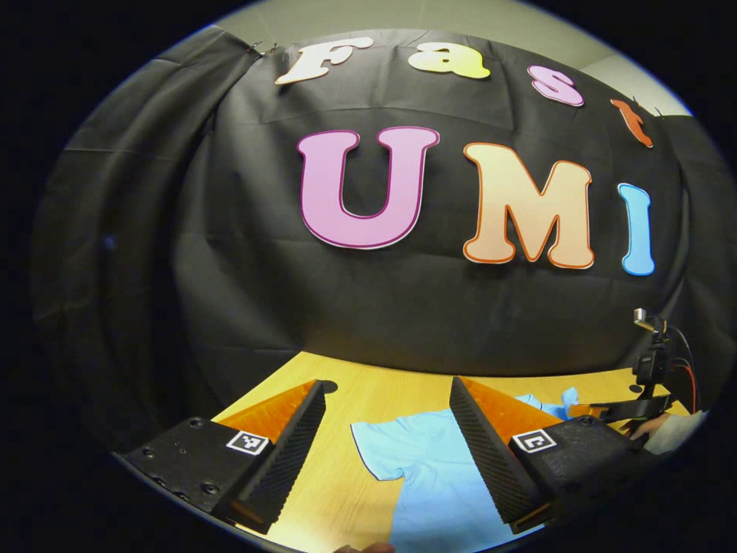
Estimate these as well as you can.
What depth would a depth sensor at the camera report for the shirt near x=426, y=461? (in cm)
26.0 cm
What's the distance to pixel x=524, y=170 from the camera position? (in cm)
39.8 cm
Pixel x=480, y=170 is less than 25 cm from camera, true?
no
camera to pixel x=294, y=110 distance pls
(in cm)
49.3 cm
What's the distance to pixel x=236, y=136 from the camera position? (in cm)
51.8 cm
